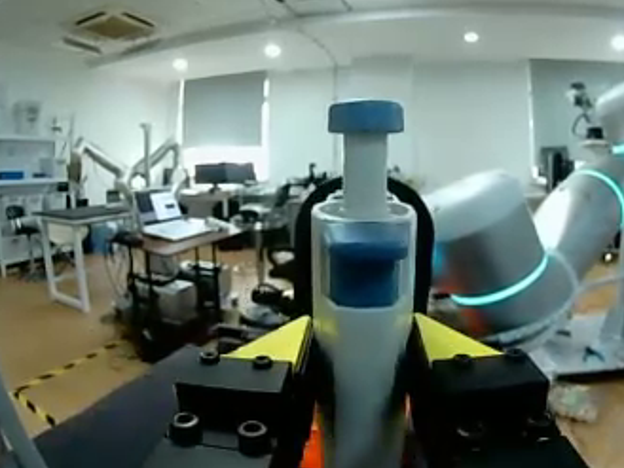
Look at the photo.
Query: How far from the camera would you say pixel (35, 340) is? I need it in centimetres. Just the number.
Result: 220
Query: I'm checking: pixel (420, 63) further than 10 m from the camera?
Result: No
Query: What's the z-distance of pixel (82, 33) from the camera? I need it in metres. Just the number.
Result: 3.50
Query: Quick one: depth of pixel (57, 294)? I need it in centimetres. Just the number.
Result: 293
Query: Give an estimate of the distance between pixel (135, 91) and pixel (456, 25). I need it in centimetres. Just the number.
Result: 464
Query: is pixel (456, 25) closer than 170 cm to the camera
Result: No
